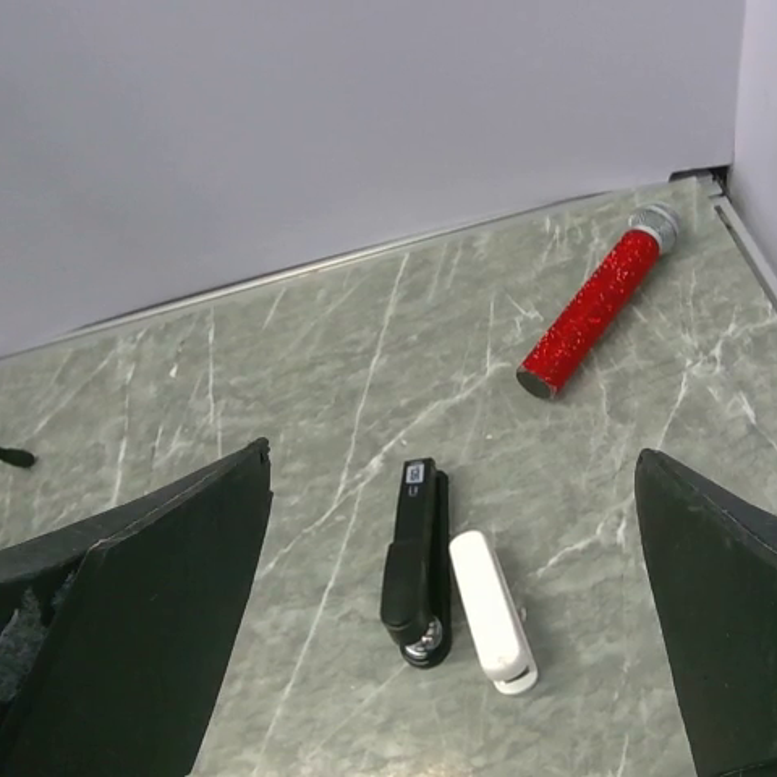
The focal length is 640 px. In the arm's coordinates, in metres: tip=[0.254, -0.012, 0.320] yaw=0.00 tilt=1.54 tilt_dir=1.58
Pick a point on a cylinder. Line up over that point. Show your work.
Cylinder: pixel (588, 314)
Spot straight below the gripper: (600, 721)
Offset right in the picture ≈ 0.028 m
Offset up in the picture ≈ 0.312 m
Picture right, in the arm's axes = (cos(yaw), sin(yaw)) = (cos(0.00), sin(0.00)) = (1.000, 0.000)
Picture up, in the arm's axes = (-sin(yaw), cos(yaw)) = (0.000, 1.000)
Move = offset right × picture right + offset up × picture up = 0.028 × (1.000, 0.000) + 0.312 × (0.000, 1.000) = (0.028, 0.312) m
New position = tip + move = (0.254, -0.012) + (0.028, 0.312) = (0.282, 0.300) m
Distance to move = √(0.028² + 0.312²) = 0.313 m
Already lined up (within 0.02 m)? 0.313 ≥ 0.02, so no
